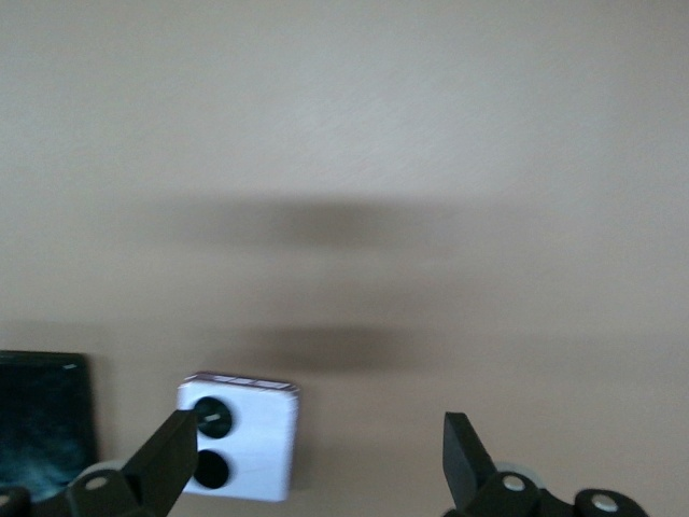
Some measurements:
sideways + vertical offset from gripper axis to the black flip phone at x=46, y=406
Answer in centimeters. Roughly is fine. Left by 19 centimeters, down by 4 centimeters
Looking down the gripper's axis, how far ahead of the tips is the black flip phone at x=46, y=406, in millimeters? 111 millimeters
